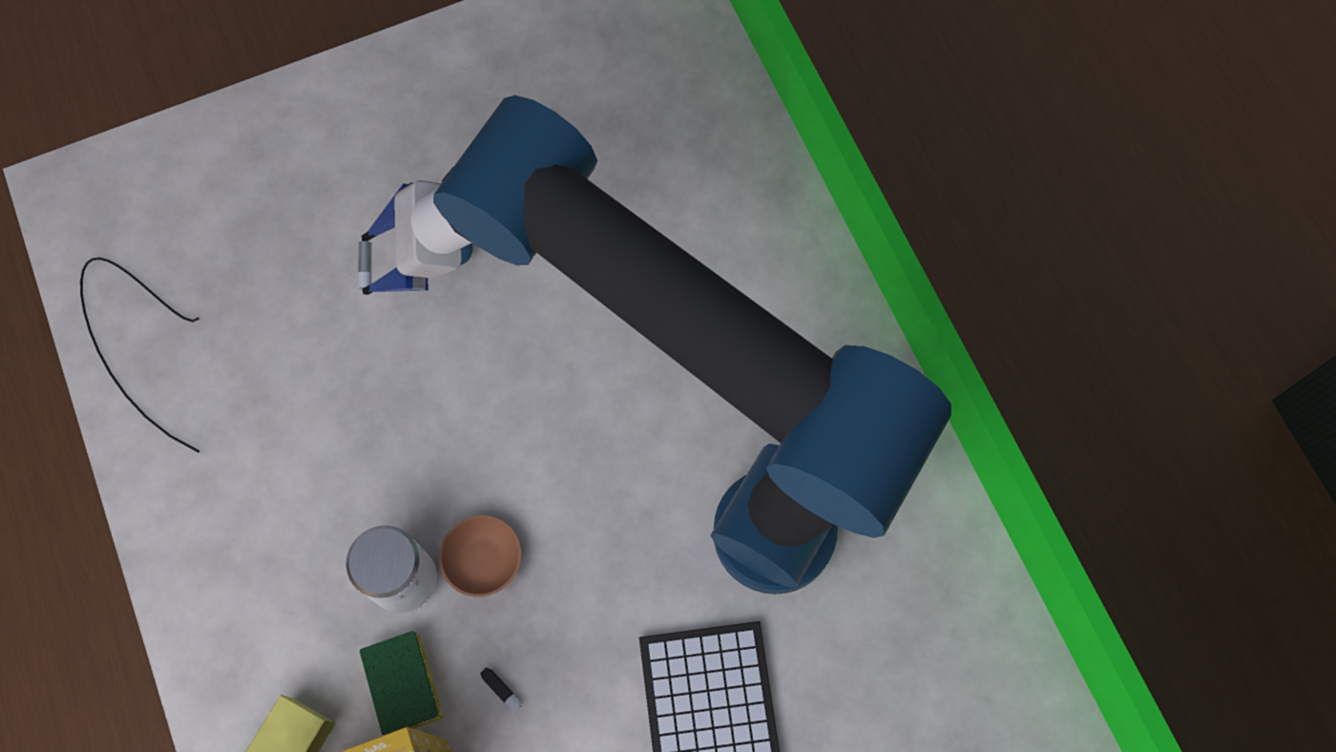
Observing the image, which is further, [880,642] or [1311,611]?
[1311,611]

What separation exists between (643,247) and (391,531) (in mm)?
454

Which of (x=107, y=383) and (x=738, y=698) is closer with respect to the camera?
(x=738, y=698)

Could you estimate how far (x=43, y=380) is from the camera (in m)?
2.227

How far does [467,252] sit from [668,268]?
1.709 ft

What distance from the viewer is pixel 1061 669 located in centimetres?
138.2

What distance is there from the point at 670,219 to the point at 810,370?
1.967 ft

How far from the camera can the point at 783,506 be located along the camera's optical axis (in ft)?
3.766

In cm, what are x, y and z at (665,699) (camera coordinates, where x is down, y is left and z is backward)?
(33.6, 0.2, -135.9)

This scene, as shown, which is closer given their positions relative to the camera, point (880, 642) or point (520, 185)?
point (520, 185)

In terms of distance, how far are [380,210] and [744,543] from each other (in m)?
0.619

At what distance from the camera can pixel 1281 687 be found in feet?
6.722

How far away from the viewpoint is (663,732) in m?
1.348

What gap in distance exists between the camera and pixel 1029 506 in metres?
1.333

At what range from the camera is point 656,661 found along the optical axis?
1371mm

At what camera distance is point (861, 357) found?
0.979 meters

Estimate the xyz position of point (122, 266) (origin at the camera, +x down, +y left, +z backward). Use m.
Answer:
(-0.129, 0.642, -1.539)
